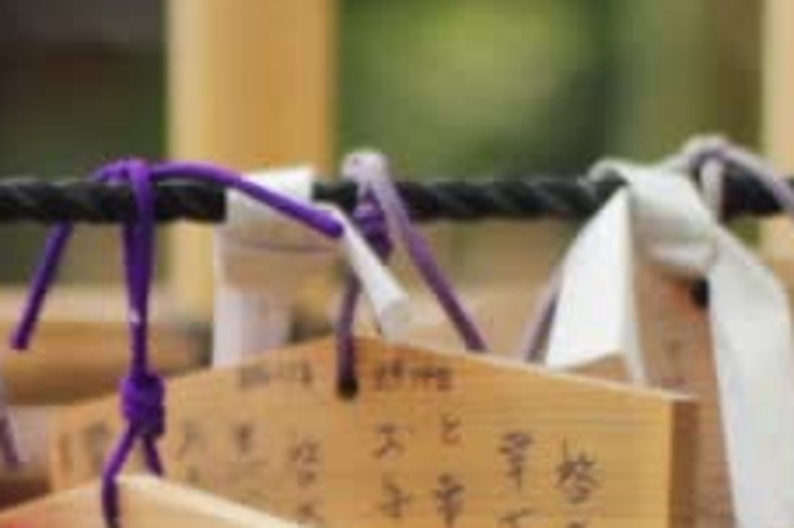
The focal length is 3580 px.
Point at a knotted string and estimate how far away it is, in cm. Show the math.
Location: (138, 298)
Opposite edges: (103, 515), (194, 162)
Span in pixels = sqrt((194 - 103)**2 + (515 - 162)**2) = 365 px
Actual span ~ 6.7 cm
Distance from the camera = focal length * actual span / span in pixels = 3580 * 6.7 / 365 = 65.7 cm
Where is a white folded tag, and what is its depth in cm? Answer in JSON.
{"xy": [736, 337], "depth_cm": 66.1}
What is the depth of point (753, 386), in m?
0.655
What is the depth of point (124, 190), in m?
0.641
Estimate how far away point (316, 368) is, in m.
0.661
